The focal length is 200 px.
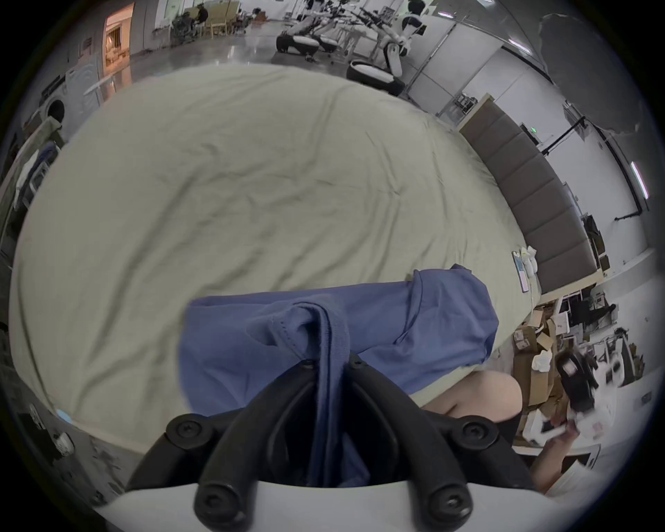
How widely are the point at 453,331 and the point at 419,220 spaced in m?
0.219

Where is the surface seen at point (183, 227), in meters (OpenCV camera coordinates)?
(-0.190, -0.051, 0.202)

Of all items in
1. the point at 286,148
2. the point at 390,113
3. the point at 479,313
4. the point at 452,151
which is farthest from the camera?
the point at 452,151

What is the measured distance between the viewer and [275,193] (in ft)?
0.872

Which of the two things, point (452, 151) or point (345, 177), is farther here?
point (452, 151)

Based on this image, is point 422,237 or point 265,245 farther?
point 422,237

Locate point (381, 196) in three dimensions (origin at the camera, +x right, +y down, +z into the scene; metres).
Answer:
(0.090, -0.130, 0.341)

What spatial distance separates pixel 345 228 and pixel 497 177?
3.646 ft

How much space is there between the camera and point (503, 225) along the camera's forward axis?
22.97 inches

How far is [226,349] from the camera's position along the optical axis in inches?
6.06

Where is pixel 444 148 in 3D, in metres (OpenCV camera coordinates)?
(0.446, -0.473, 0.614)

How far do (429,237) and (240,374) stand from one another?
0.370 meters

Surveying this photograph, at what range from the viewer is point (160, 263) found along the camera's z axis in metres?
0.178

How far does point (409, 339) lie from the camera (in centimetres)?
21.5

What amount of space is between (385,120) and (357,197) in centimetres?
43.3

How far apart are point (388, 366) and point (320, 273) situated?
13.9 cm

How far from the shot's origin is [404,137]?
1.654ft

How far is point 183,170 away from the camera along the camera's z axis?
0.745 ft

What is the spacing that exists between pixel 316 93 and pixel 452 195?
20.15 inches

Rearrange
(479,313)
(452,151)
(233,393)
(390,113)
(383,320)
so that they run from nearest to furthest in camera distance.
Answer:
(233,393)
(383,320)
(479,313)
(390,113)
(452,151)

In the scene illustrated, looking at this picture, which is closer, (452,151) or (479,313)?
(479,313)

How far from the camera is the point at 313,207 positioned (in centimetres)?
27.8

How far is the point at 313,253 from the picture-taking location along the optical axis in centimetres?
25.1
